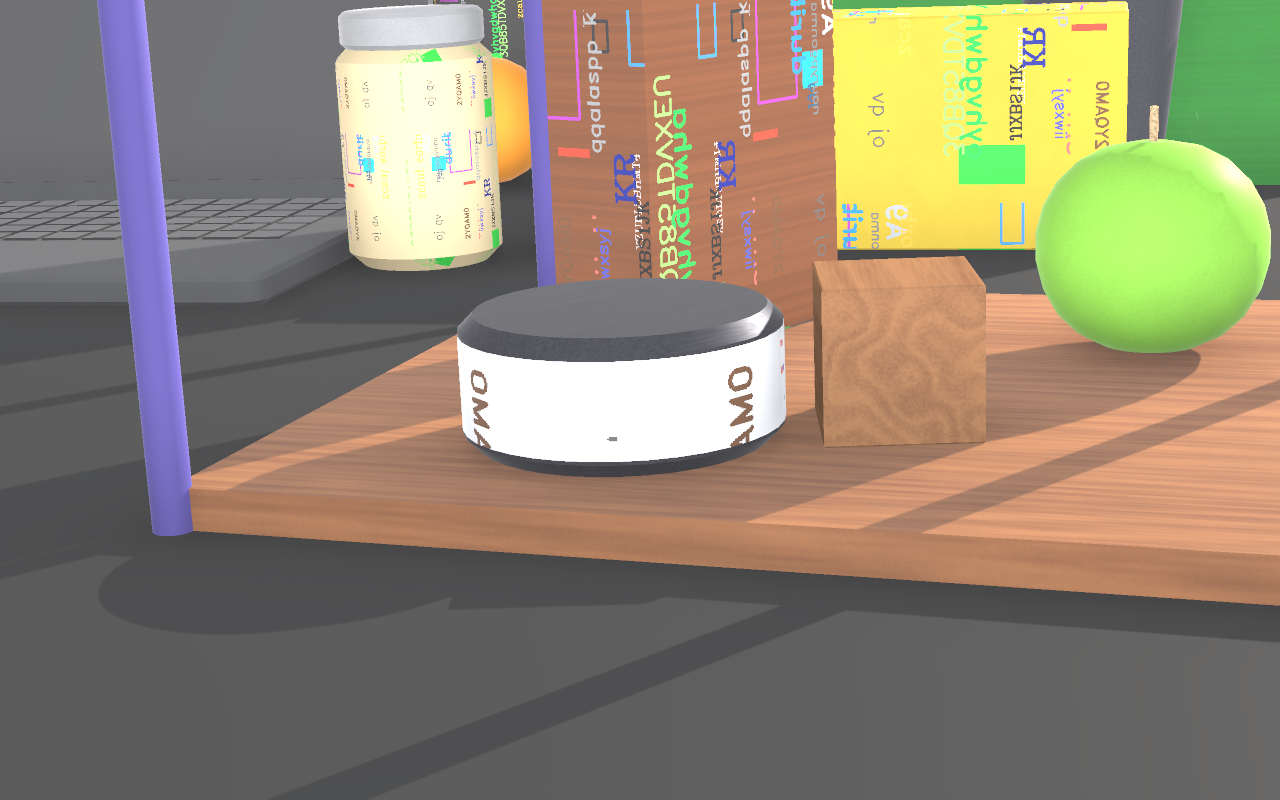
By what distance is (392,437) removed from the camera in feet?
1.781

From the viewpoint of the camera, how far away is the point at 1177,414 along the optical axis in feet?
1.747

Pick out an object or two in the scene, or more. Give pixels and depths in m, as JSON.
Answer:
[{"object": "box", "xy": [969, 117], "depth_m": 0.829}, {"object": "jar", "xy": [418, 137], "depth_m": 0.829}]

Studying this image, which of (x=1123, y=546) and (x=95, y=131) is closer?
(x=1123, y=546)

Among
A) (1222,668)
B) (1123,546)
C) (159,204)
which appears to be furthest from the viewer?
(159,204)

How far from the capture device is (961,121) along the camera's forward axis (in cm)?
83.0

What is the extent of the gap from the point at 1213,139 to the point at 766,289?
1.391 feet

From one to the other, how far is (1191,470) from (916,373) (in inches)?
2.81

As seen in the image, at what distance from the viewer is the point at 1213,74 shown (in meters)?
0.974

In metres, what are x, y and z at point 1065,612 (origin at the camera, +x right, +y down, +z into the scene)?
(0.089, 0.045, 0.424)

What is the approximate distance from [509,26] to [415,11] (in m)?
0.309

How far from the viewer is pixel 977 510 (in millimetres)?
459

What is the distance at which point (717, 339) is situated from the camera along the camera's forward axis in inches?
19.45

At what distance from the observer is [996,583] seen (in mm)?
442

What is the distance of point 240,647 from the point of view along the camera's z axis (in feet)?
1.392

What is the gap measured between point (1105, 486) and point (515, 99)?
0.639 meters

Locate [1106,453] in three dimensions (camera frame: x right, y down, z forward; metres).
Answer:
(0.115, 0.013, 0.500)

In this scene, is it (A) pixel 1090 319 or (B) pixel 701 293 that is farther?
(A) pixel 1090 319
